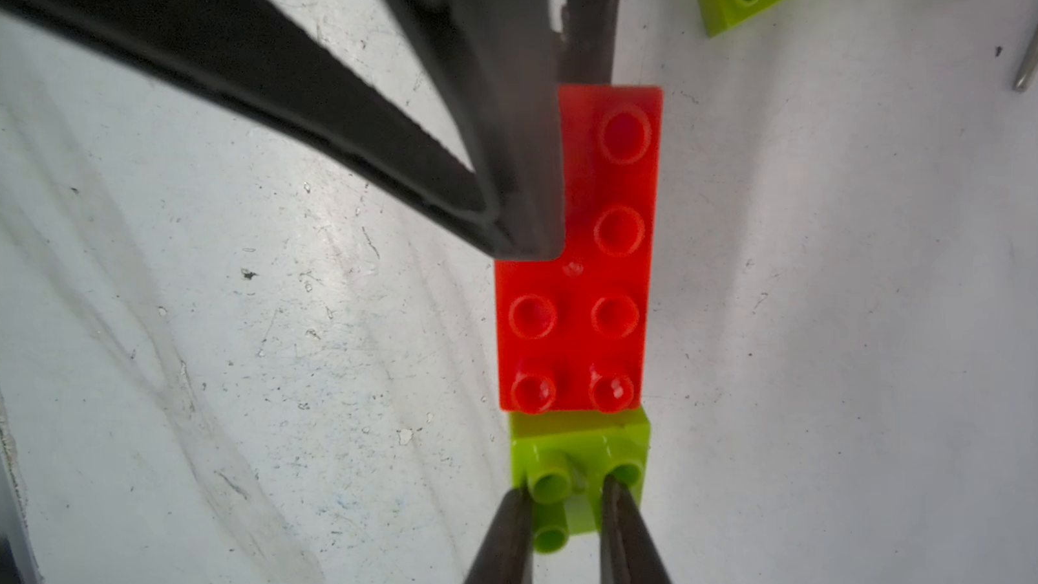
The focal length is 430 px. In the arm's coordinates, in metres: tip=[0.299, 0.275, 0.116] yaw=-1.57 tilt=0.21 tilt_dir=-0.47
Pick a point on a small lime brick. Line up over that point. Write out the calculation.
Small lime brick: pixel (574, 446)
Where the gripper would land: (567, 509)
Offset right in the image ≈ 0.001 m
Offset up in the image ≈ 0.014 m
Image right, in the arm's axes = (cos(yaw), sin(yaw)) = (cos(-1.57), sin(-1.57)) = (0.001, -1.000)
Image up, in the arm's axes = (-sin(yaw), cos(yaw)) = (1.000, 0.001)
Move = offset right · image right + offset up · image up = 0.001 · (0.001, -1.000) + 0.014 · (1.000, 0.001) = (0.014, -0.001) m
Target = tip + move = (0.299, 0.275) + (0.014, -0.001) = (0.313, 0.274) m
Length of the move = √(0.014² + (-0.001)²) = 0.014 m
Lined up to begin with (within 0.02 m)? 0.014 < 0.02, so yes
